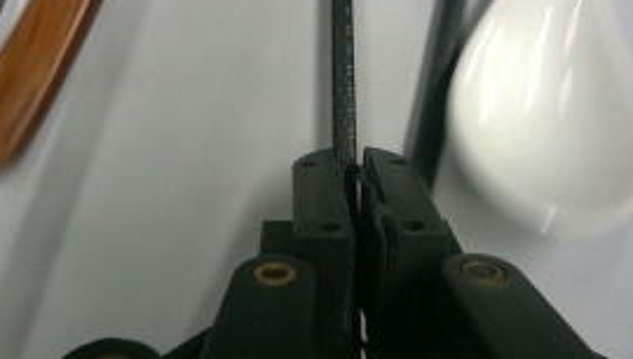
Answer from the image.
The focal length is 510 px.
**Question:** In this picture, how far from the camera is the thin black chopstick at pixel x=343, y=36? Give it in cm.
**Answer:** Looking through the camera, the thin black chopstick at pixel x=343, y=36 is about 12.3 cm away.

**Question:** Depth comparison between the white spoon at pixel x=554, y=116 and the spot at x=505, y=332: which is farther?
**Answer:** Of the white spoon at pixel x=554, y=116 and the spot at x=505, y=332, the one sitting further away is the white spoon at pixel x=554, y=116.

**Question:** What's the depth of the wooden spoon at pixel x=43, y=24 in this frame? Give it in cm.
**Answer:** The wooden spoon at pixel x=43, y=24 has a depth from the camera of 11.5 cm.

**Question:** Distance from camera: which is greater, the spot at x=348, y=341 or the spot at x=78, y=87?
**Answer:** Of the spot at x=348, y=341 and the spot at x=78, y=87, the one farther from the camera is the spot at x=78, y=87.

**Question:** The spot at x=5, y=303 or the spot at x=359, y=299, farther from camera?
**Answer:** Between the spot at x=5, y=303 and the spot at x=359, y=299, the object deeper in the scene is the spot at x=5, y=303.

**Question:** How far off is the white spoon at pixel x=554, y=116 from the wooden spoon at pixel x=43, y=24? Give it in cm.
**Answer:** From the wooden spoon at pixel x=43, y=24 to the white spoon at pixel x=554, y=116 it is 11.8 cm.

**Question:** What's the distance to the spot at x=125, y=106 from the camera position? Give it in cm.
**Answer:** From where the picture was taken, the spot at x=125, y=106 is about 11.9 cm away.

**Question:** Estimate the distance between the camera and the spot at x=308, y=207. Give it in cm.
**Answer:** Measured from the camera, the spot at x=308, y=207 is 8.2 cm away.

